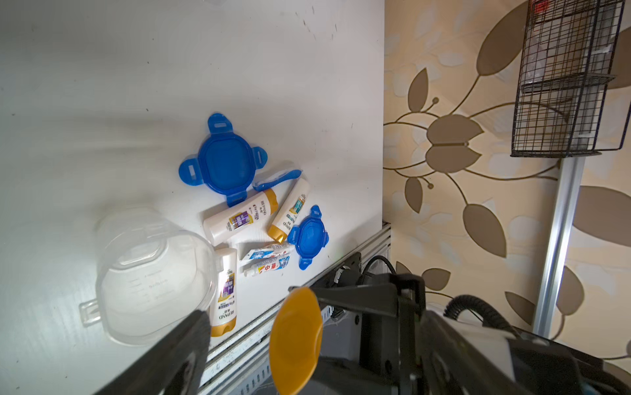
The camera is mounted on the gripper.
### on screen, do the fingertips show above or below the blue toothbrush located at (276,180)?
below

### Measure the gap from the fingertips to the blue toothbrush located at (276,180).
307 mm

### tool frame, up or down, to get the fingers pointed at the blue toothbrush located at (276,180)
down

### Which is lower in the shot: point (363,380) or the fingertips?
point (363,380)

